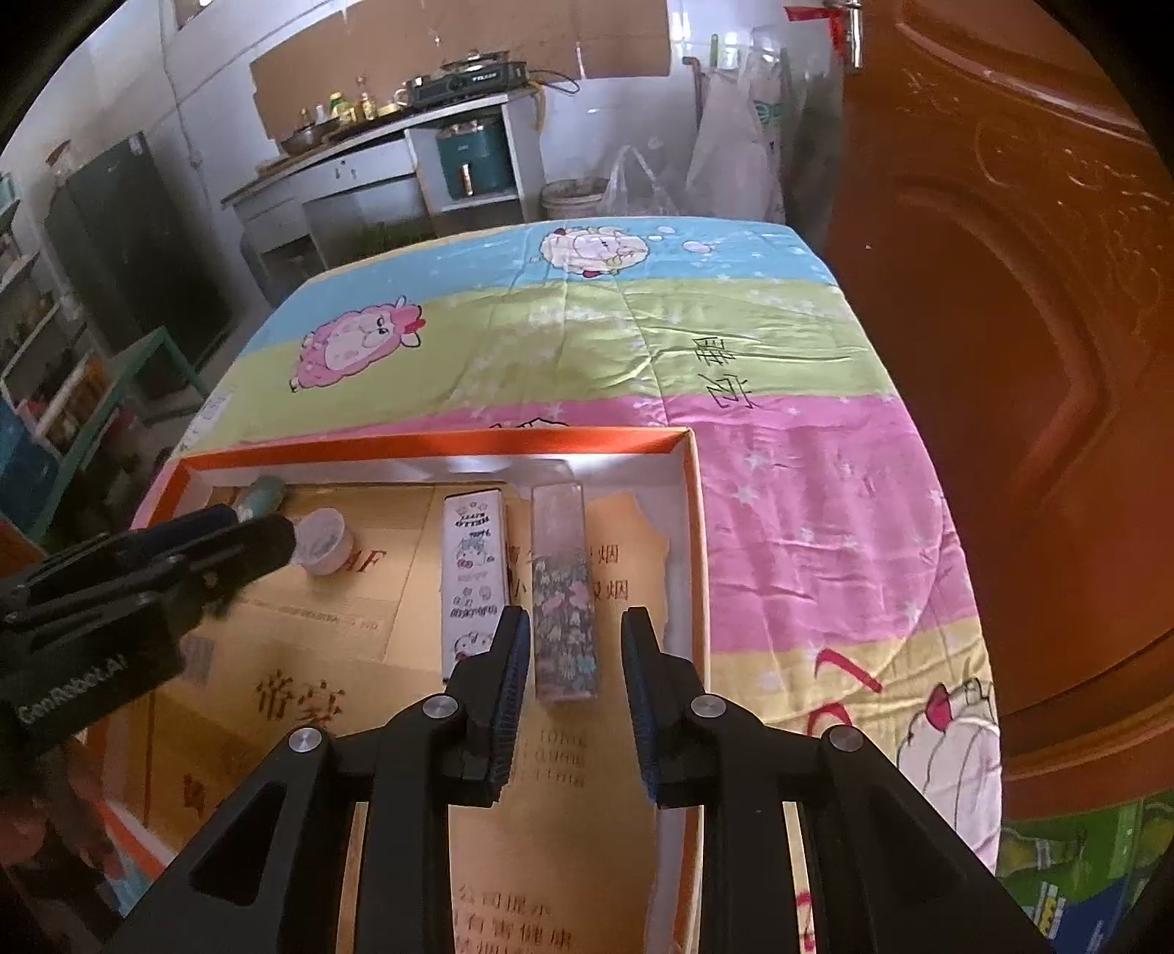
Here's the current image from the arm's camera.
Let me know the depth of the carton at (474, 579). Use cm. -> About 15.7 cm.
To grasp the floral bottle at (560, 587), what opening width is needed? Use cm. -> 2.0 cm wide.
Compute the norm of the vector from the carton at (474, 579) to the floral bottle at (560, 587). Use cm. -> Approximately 3.4 cm.
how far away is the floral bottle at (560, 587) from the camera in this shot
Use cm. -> Somewhere near 14.4 cm.
